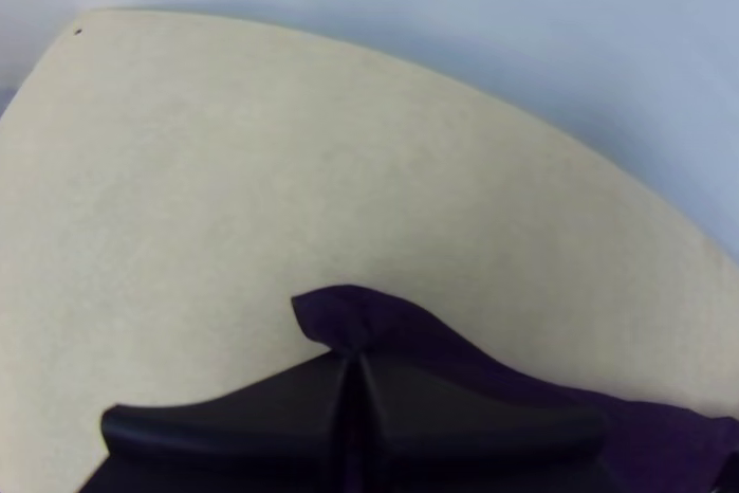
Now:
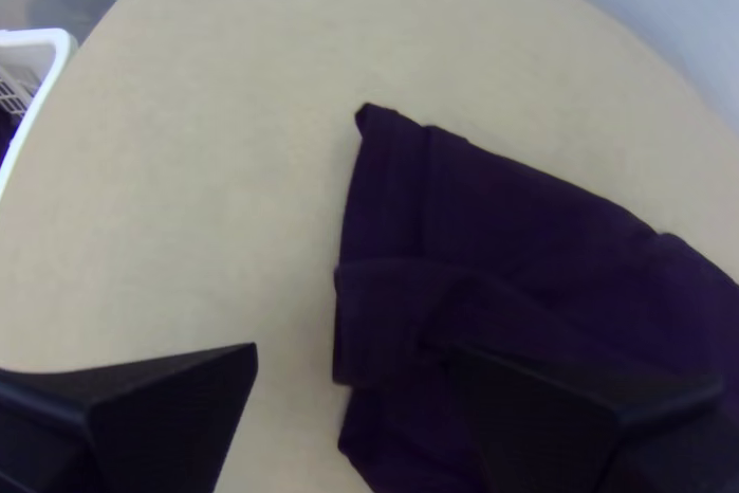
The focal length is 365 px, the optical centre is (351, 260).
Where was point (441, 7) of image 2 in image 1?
[262, 244]
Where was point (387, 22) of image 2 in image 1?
[173, 295]
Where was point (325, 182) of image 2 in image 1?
out of view
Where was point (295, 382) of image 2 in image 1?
out of view
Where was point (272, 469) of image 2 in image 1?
out of view
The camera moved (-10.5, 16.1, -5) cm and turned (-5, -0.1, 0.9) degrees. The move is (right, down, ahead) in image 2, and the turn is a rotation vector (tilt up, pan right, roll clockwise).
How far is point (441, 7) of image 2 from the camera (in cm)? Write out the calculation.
In image 1: (262, 244)
Lens distortion: too large to triangulate
Depth by eye: about 21.1 cm
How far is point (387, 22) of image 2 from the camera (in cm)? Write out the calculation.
In image 1: (173, 295)
Lens distortion: too large to triangulate
Depth by eye: about 20.3 cm
